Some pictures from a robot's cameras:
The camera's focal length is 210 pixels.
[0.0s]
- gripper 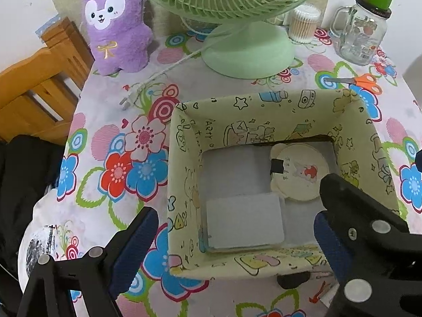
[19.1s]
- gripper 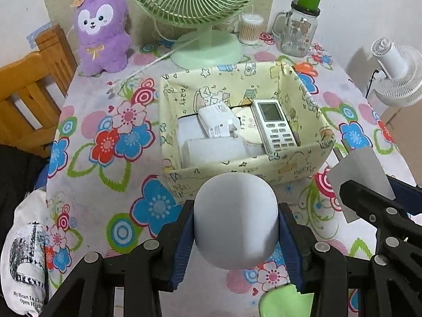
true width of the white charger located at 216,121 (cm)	4.9
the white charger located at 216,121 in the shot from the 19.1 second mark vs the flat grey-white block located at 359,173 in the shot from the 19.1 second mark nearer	flat grey-white block
